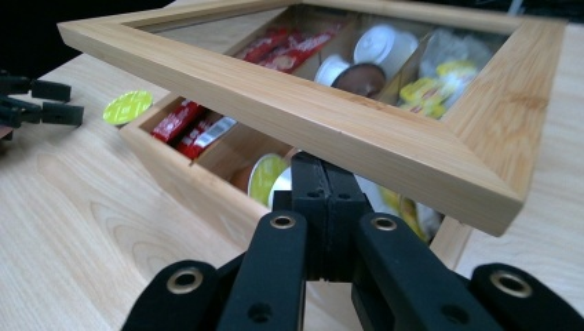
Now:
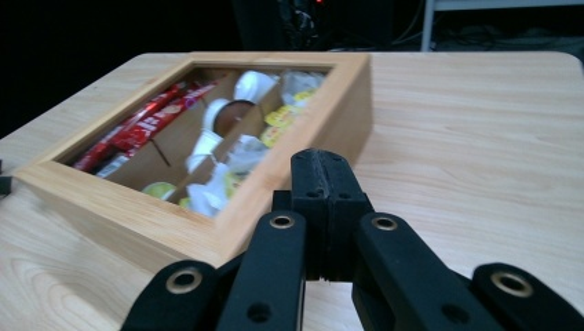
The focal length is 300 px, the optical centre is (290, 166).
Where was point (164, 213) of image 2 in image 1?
hidden
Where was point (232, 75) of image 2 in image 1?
[352, 25]
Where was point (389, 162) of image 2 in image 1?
[539, 168]
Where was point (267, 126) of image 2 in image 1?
[401, 102]
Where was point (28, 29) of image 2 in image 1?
out of view
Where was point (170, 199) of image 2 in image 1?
hidden
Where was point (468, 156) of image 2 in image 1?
out of view
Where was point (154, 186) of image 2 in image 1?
[266, 159]
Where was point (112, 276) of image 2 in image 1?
[200, 246]
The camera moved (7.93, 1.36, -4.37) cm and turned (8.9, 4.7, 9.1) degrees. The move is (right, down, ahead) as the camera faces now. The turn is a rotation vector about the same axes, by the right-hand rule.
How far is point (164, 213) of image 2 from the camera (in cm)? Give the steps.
In image 1: hidden, so can't triangulate
Estimated depth: about 17.1 cm
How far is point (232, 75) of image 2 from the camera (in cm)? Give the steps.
In image 1: (352, 25)
Lens distortion: small
With the camera's turn undone = (352, 25) rotated by (-8.9, -4.7, -9.1) degrees = (306, 74)
Shift in x = 306 - 232 = 74 px
Pixels from centre = 306 - 290 = 16 px
Depth = (focal length * move right - pixels from centre * move ahead) / shift = (300 * 7.93 - 16 * (-4.37)) / 74 = (2379 - (-69.92)) / 74 = 2448.92 / 74 = 33.1 cm
